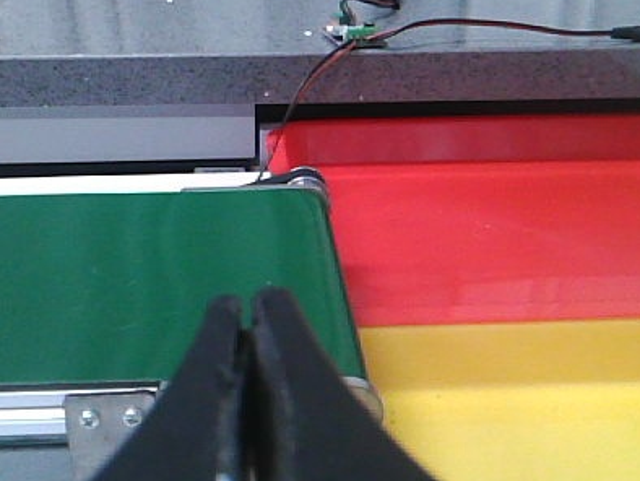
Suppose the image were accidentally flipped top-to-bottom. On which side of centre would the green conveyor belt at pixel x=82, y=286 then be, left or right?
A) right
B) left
B)
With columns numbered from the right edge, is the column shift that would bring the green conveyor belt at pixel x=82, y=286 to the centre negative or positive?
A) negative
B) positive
A)
